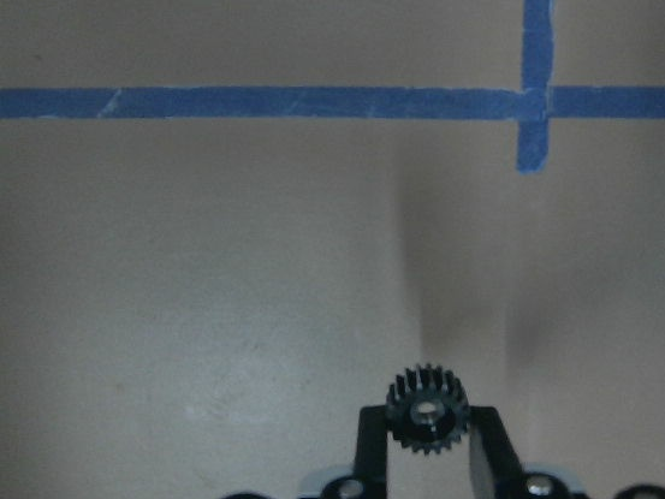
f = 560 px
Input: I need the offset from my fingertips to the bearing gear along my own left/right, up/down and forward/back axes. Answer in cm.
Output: right: 0.0; up: 0.7; forward: 0.6
